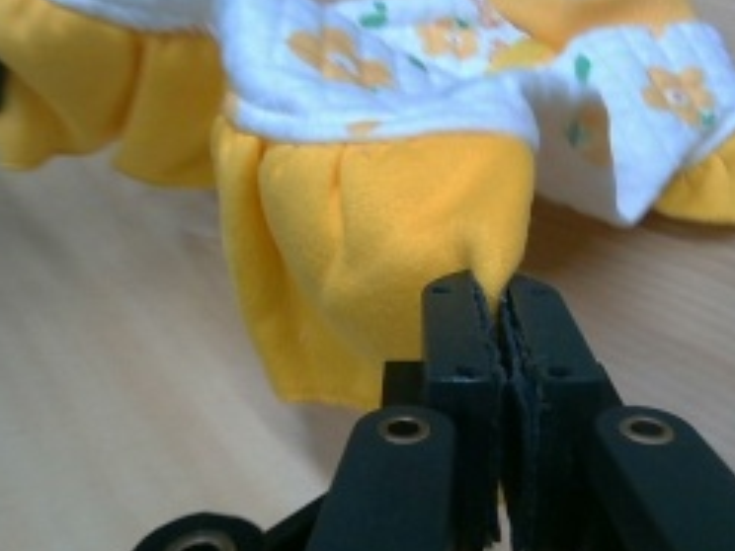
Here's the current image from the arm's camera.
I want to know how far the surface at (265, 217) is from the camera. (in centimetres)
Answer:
roughly 16.0 centimetres
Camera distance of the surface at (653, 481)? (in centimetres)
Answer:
roughly 6.0 centimetres
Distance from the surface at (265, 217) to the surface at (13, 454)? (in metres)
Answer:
roughly 0.142 metres
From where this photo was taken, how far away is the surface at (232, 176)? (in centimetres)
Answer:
roughly 16.0 centimetres
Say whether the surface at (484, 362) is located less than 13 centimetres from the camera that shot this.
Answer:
yep
